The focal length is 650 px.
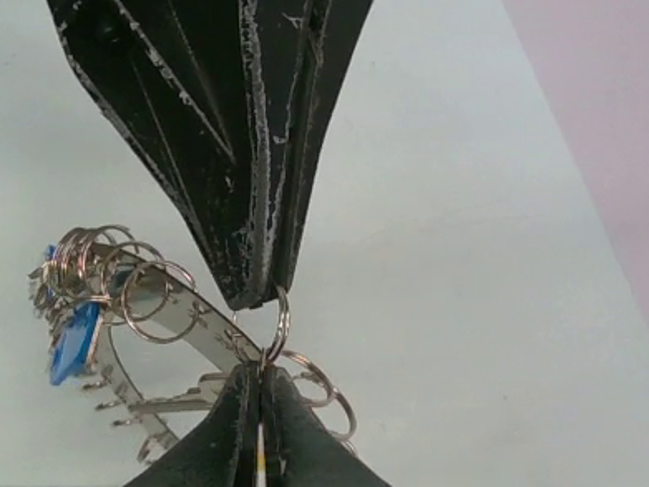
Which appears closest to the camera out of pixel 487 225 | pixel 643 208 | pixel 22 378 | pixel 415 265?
pixel 22 378

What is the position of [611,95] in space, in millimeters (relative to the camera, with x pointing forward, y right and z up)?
(703, 291, 149)

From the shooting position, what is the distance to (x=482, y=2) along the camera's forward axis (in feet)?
2.531

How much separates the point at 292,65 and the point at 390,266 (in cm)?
40.2

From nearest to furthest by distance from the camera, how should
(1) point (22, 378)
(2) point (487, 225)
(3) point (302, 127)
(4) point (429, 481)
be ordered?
(3) point (302, 127) < (1) point (22, 378) < (4) point (429, 481) < (2) point (487, 225)

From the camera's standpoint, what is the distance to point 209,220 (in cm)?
16.1

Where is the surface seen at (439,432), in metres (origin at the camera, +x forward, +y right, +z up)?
(0.493, 0.087, -0.145)

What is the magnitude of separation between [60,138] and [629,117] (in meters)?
0.550

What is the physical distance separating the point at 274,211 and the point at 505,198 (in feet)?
1.737

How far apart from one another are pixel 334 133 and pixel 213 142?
0.419 metres

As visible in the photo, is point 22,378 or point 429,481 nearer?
point 22,378

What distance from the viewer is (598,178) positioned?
0.720 meters

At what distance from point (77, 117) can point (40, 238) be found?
0.321 feet

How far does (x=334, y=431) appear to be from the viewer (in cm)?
44.8

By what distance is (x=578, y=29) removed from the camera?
727 millimetres

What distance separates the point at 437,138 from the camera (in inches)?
25.03

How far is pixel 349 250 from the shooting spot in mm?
523

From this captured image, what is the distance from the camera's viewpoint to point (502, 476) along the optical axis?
506mm

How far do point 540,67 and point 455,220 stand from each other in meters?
0.270

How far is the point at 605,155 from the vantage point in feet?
2.337

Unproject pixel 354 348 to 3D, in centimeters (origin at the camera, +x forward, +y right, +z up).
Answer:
(48.6, 2.2, -7.9)

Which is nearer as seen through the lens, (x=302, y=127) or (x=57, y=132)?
(x=302, y=127)

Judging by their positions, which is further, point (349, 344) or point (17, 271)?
point (349, 344)
